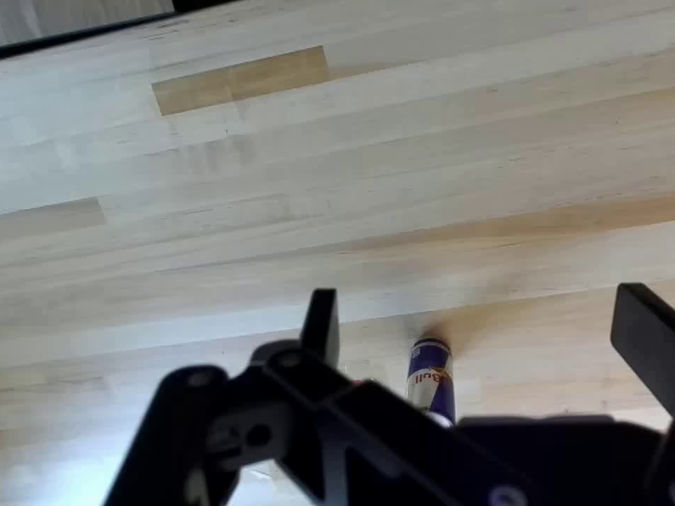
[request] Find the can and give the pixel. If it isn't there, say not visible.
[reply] <430, 373>
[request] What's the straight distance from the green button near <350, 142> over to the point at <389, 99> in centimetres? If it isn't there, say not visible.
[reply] not visible
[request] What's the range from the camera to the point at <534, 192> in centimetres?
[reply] About 52.1cm
